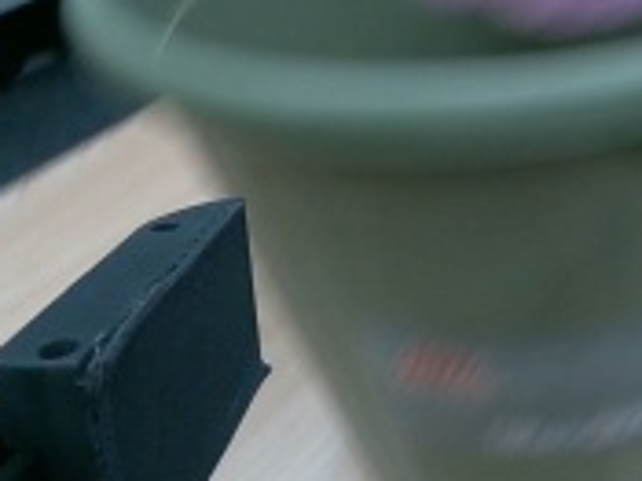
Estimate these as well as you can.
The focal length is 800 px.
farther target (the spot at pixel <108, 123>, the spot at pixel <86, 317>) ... spot at pixel <108, 123>
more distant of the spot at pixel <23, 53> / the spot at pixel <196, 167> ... spot at pixel <23, 53>
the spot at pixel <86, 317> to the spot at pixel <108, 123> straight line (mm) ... 1954
